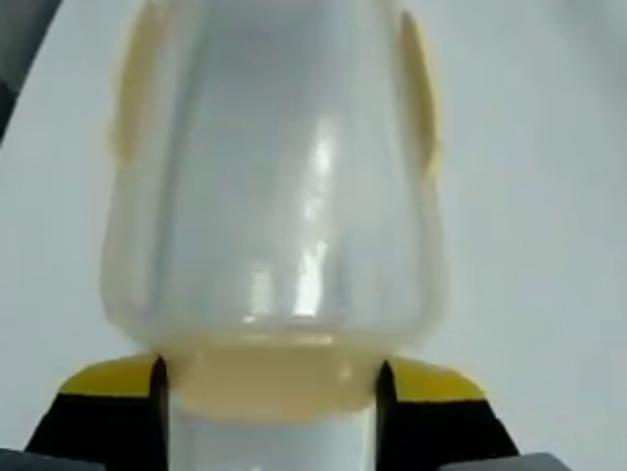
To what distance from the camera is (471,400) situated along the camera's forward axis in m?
0.087

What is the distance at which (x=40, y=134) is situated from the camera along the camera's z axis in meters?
0.248

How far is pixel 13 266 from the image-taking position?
0.223 metres

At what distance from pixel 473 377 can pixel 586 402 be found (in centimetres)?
10.7

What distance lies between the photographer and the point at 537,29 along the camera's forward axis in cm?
35.4

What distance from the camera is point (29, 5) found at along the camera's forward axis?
0.267 metres

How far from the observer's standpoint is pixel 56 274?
22.8cm

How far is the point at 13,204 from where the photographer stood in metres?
0.233

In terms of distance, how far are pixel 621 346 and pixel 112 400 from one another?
1.143ft

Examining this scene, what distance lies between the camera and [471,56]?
32.4 centimetres

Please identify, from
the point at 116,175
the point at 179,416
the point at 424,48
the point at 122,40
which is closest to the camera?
the point at 179,416

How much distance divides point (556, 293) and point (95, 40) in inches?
15.26

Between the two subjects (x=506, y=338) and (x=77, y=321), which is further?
(x=506, y=338)

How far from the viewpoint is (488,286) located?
269 millimetres

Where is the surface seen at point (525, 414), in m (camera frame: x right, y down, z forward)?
(0.141, 0.122, 0.248)

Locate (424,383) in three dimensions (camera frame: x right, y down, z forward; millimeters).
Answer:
(27, 36, 97)

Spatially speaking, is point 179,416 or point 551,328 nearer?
point 179,416

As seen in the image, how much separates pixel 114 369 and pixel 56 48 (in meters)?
0.286

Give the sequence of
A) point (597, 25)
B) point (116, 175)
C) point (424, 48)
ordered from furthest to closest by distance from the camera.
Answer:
point (597, 25) → point (424, 48) → point (116, 175)

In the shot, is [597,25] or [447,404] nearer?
[447,404]

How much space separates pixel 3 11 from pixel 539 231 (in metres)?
0.450

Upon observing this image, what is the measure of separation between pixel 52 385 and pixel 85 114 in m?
0.179

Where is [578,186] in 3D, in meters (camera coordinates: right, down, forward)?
(0.216, -0.031, 0.305)
